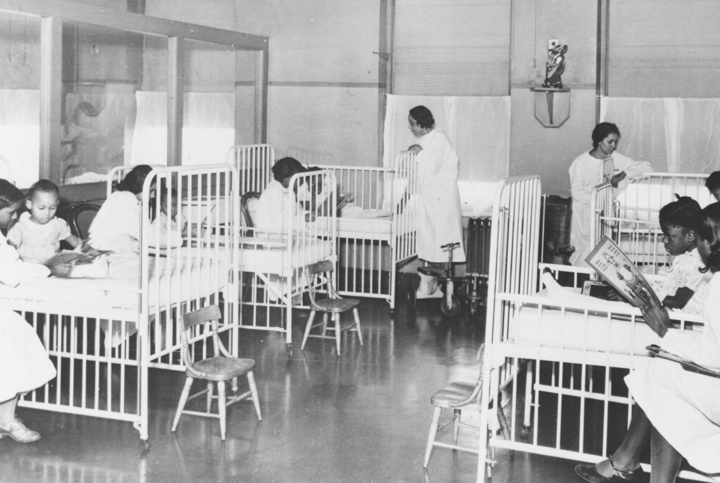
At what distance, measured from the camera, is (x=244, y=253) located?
6627mm

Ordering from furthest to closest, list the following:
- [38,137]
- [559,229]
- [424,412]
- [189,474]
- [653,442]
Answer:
[559,229], [38,137], [424,412], [189,474], [653,442]

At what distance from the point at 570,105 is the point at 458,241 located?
6.10ft

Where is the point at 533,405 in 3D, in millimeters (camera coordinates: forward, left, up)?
(5174, -1010, -955)

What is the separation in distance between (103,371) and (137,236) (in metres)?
0.97

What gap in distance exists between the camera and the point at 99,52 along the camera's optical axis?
7435 mm

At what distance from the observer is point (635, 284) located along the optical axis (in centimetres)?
363

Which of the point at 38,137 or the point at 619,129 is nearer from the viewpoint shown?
the point at 38,137

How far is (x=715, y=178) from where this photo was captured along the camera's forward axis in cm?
610

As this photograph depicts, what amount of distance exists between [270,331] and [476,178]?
3214mm

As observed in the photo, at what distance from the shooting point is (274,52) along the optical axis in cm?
968

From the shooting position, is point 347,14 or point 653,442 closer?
point 653,442

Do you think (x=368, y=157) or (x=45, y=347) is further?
(x=368, y=157)

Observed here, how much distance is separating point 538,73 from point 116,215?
15.6ft

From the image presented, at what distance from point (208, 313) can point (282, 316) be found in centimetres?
229

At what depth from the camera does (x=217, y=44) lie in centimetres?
883

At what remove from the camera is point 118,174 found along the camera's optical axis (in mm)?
7066

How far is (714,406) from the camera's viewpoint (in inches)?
132

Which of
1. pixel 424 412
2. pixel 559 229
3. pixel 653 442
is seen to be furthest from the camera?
pixel 559 229

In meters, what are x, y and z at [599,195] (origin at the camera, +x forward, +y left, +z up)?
(6.77, -1.83, 0.35)

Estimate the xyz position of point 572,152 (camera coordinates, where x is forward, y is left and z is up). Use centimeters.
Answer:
(873, -210, 87)

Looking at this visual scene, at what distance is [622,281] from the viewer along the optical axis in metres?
3.60

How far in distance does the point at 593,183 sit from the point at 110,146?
417 cm
